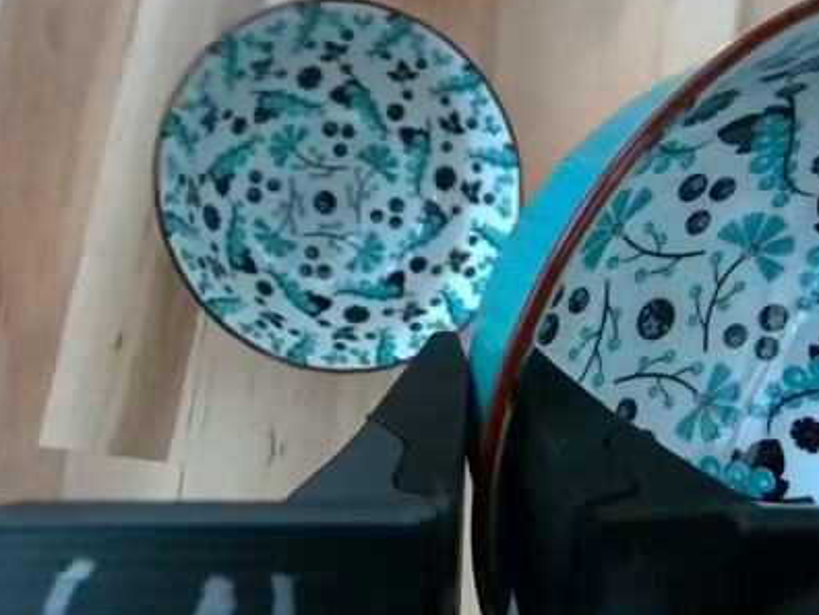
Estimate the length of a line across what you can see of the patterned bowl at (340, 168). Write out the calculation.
True size ≈ 12.0 cm
Edge pixels: (261, 350), (405, 16)
Size in the image = √((405 − 261)² + (350 − 16)²) = 364 px
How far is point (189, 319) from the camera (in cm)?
25.3
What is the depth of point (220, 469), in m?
0.26
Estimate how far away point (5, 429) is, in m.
0.23
